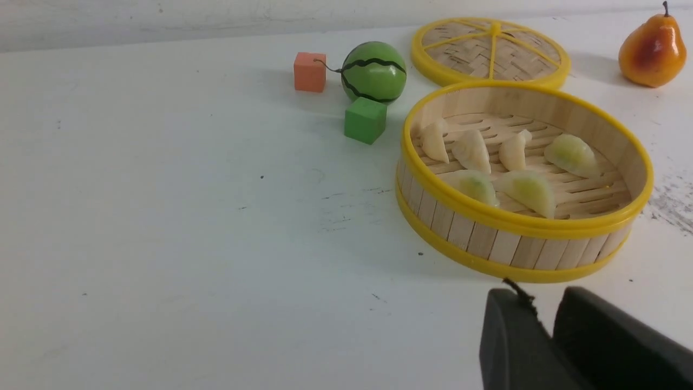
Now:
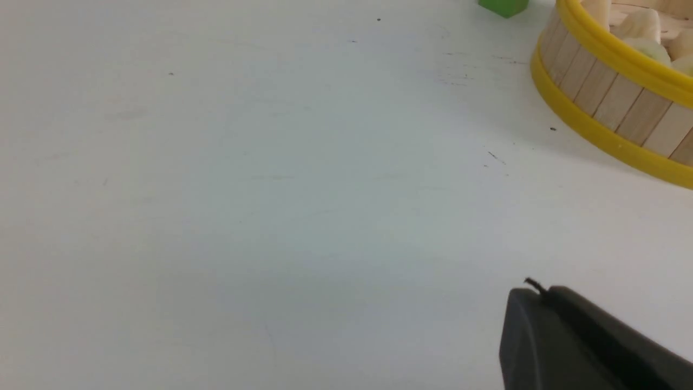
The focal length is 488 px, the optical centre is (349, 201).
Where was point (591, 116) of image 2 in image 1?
[446, 239]
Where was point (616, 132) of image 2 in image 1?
[467, 251]
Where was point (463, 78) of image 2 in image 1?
[342, 220]
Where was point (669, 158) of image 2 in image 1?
[510, 265]
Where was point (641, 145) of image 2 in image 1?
[487, 259]
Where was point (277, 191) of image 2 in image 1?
out of view
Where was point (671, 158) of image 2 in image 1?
[511, 265]
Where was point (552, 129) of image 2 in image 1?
[420, 254]
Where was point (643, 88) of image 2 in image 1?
[474, 221]
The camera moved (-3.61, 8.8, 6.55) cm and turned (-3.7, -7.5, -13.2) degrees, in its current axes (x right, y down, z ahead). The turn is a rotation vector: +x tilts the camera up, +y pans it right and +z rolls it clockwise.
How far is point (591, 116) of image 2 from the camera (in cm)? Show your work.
Same point in image 1: (446, 239)
Lens distortion: small
Corrected for the turn = (446, 239) rotated by (3.7, 7.5, 13.2) degrees = (505, 238)
Disparity in y = 238 - 116 = 122 px
Pixels from centre = 238 - 201 = 37 px
Depth = (focal length * move down - pixels from centre * move ahead) / disparity = (488 * 8.8 - 37 * 6.55) / 122 = (4294.4 - 242.35) / 122 = 4052.05 / 122 = 33.2 cm
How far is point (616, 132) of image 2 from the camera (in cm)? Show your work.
Same point in image 1: (467, 251)
Lens distortion: small
Corrected for the turn = (467, 251) rotated by (3.7, 7.5, 13.2) degrees = (524, 255)
Disparity in y = 255 - 132 = 123 px
Pixels from centre = 255 - 201 = 54 px
Depth = (focal length * move down - pixels from centre * move ahead) / disparity = (488 * 8.8 - 54 * 6.55) / 123 = (4294.4 - 353.7) / 123 = 3940.7 / 123 = 32.0 cm
